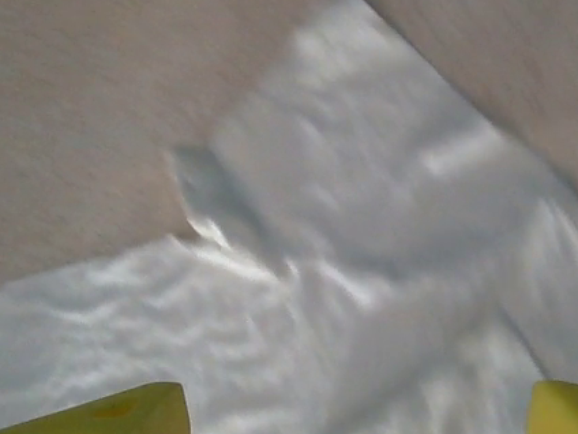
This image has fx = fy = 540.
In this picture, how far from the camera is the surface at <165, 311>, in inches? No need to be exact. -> Approx. 16 in.
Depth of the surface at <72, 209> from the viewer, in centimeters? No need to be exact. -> Approx. 45 cm.
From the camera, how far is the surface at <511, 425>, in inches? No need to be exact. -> Approx. 11 in.
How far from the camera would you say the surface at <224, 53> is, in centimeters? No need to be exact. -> Approx. 39 cm.
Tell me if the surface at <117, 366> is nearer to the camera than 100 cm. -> Yes.
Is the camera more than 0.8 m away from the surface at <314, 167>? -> No.
